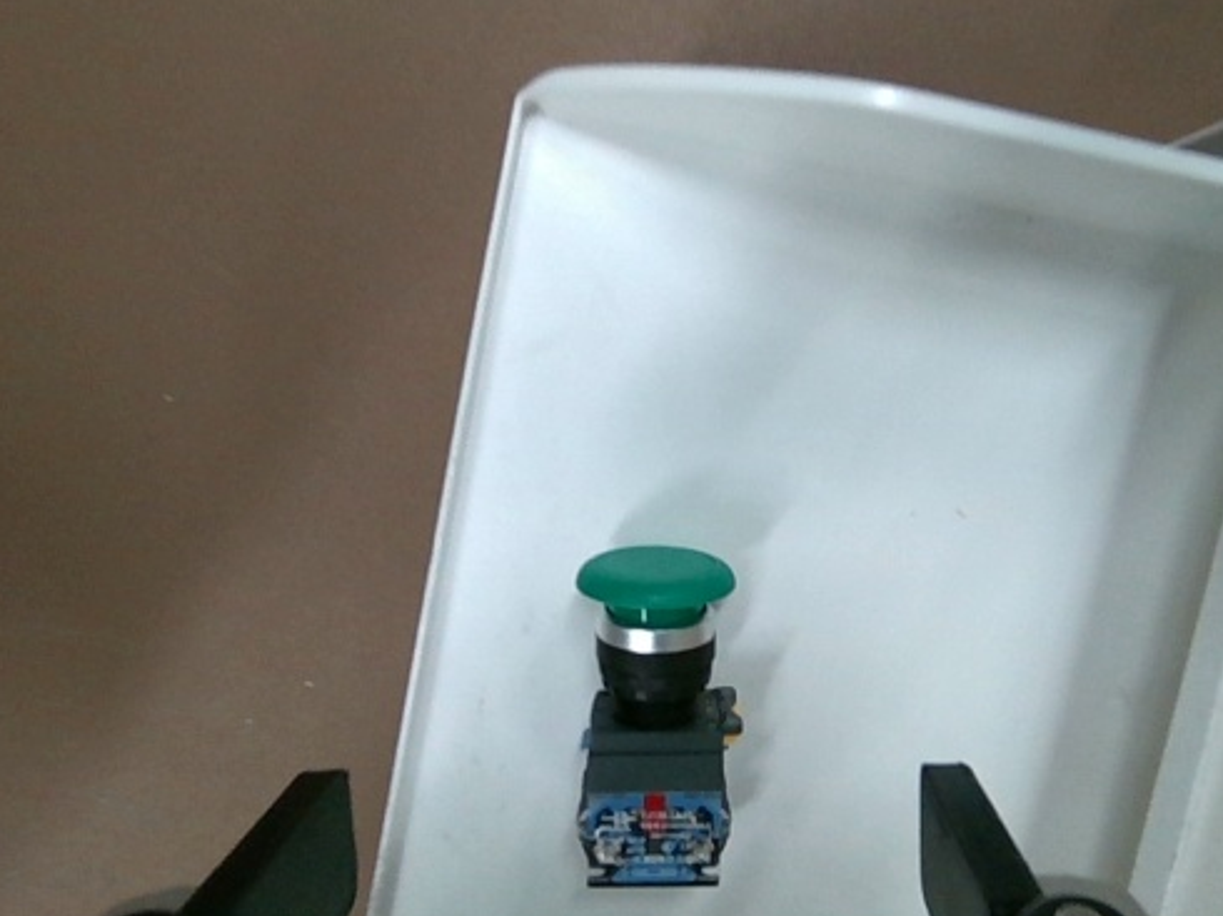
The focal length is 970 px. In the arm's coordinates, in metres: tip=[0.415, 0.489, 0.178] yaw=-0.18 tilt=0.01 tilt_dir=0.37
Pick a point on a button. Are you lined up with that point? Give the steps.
Button: pixel (652, 695)
Spot straight below the gripper: (647, 661)
Error right in the picture: about 0.002 m
Error up in the picture: about -0.009 m
Picture right, in the arm's axes = (cos(yaw), sin(yaw)) = (cos(-0.18), sin(-0.18)) = (0.984, -0.179)
Picture up, in the arm's axes = (-sin(yaw), cos(yaw)) = (0.179, 0.984)
Move = error right * picture right + error up * picture up = 0.002 * (0.984, -0.179) + (-0.009) * (0.179, 0.984) = (0.000, -0.009) m
New position = tip + move = (0.415, 0.489) + (0.000, -0.009) = (0.415, 0.480) m
Distance to move = sqrt(0.000^2 + (-0.009)^2) = 0.009 m
Lined up (within 0.02 m)? 0.009 < 0.02, so yes
